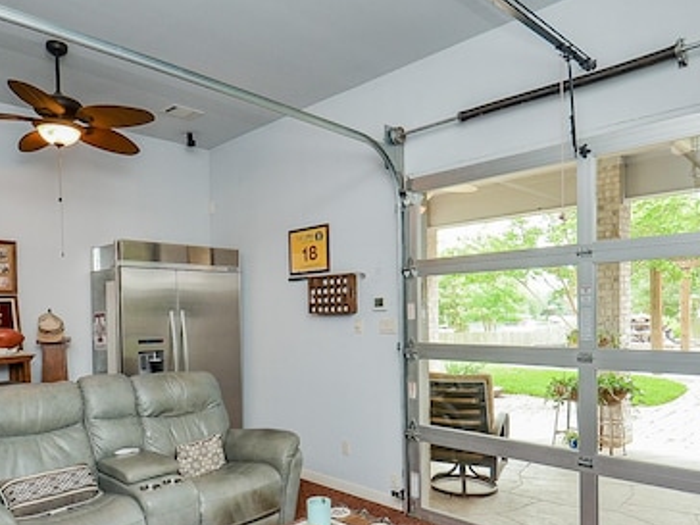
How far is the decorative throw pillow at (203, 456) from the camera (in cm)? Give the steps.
Opposite edges: (177, 464), (224, 450)
Physical size ≈ 30.0 cm
Size in pixels = √((224 − 177)² + (464 − 450)²) = 49 px
Focal length ≈ 550 px
Depth = focal length × physical size / size in pixels = 550 × 30.0 / 49 = 336.7 cm
